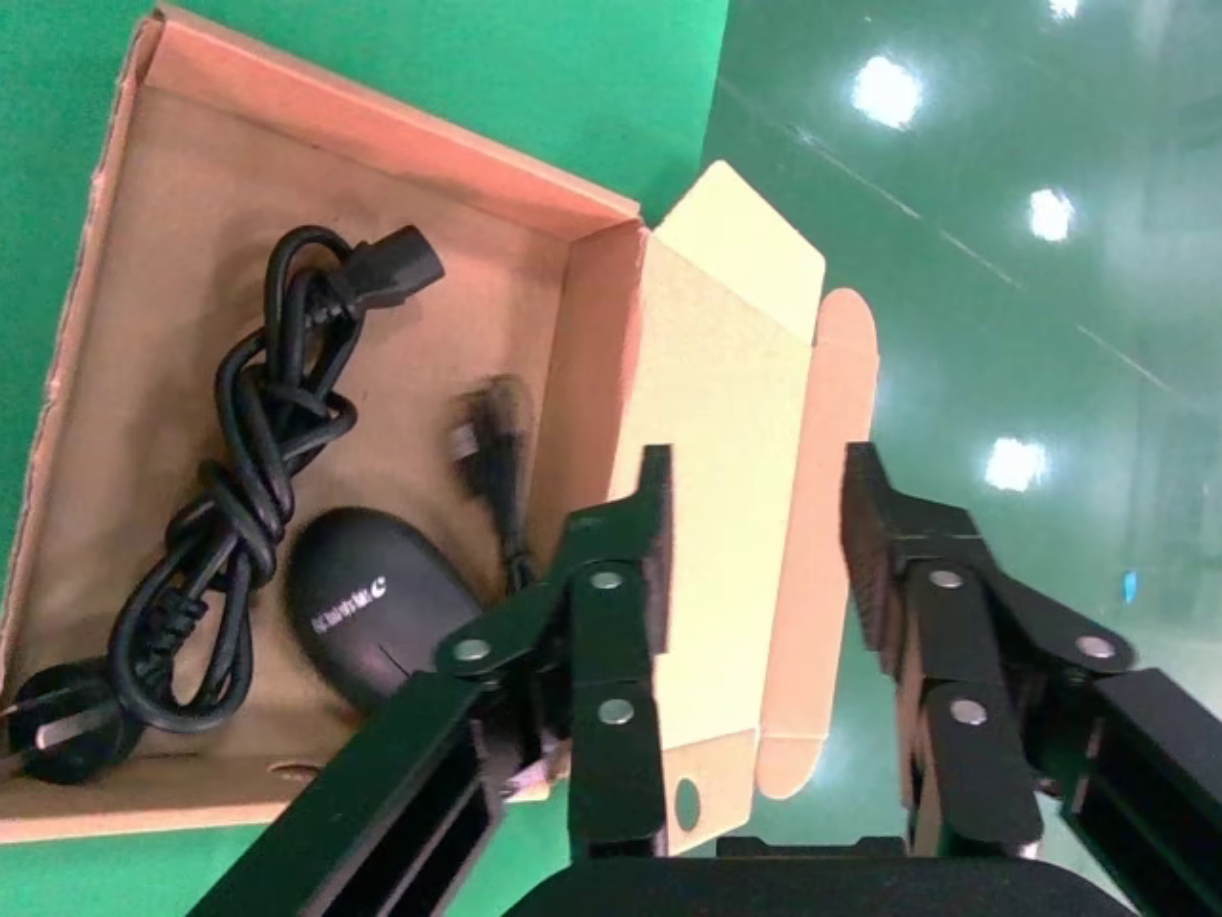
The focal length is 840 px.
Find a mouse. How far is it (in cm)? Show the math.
Location: (379, 597)
Endpoints: (310, 658), (429, 539)
Span in the image = √((429 - 310)² + (658 - 539)²) = 168 px
Actual span ≈ 6.1 cm
Depth = focal length × actual span / span in the image = 840 × 6.1 / 168 = 30.5 cm
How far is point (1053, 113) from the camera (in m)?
1.985
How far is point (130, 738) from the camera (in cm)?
26.4
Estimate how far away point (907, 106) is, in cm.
164.2
